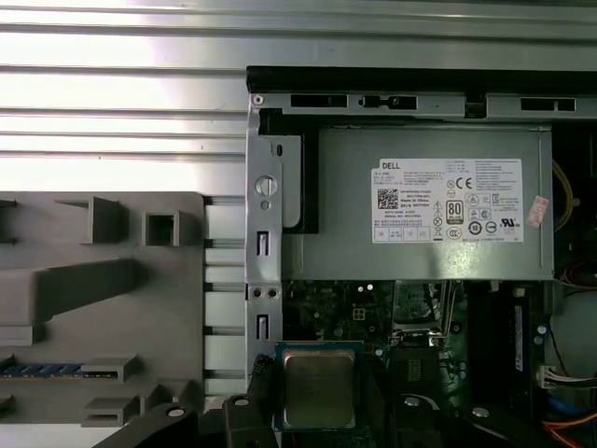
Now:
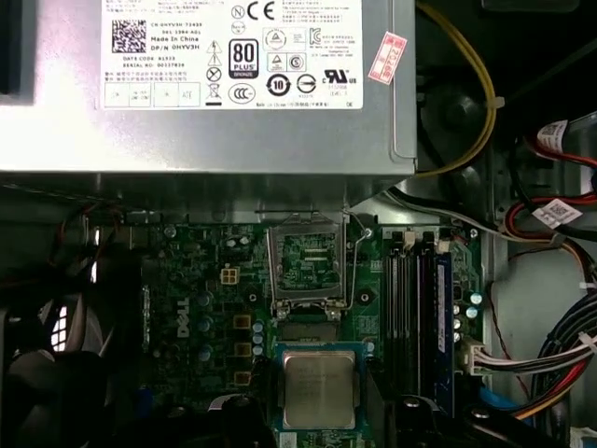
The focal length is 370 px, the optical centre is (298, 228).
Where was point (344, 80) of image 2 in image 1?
[513, 225]
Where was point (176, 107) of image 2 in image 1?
[416, 241]
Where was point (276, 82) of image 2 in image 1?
[473, 226]
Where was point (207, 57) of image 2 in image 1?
[433, 211]
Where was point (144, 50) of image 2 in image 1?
[396, 207]
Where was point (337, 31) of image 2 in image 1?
[508, 195]
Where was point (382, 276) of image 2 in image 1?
[469, 312]
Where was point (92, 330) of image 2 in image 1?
hidden
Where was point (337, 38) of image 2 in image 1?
[508, 200]
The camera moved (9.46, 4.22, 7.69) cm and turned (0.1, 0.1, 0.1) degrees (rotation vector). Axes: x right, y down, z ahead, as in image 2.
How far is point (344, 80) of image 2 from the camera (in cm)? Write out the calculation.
Match in image 1: (513, 225)
Lens distortion: small
Without the rotation = (513, 225) rotated by (-0.1, -0.1, -0.1) degrees = (512, 225)
Disparity in x = 512 - 344 = 168 px
Pixels from centre = 512 - 298 = 214 px
Depth = (focal length · move right - pixels from centre · move ahead) / disparity = (370 · 9.46 - 214 · 7.69) / 168 = (3500.2 - 1645.66) / 168 = 1854.54 / 168 = 11.0 cm
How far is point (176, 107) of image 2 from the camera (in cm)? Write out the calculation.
Match in image 1: (416, 241)
Lens distortion: small
Without the rotation = (416, 241) rotated by (-0.1, -0.1, -0.1) degrees = (415, 241)
Disparity in x = 415 - 176 = 239 px
Pixels from centre = 415 - 298 = 117 px
Depth = (focal length · move right - pixels from centre · move ahead) / disparity = (370 · 9.46 - 117 · 7.69) / 239 = (3500.2 - 899.73) / 239 = 2600.47 / 239 = 10.9 cm
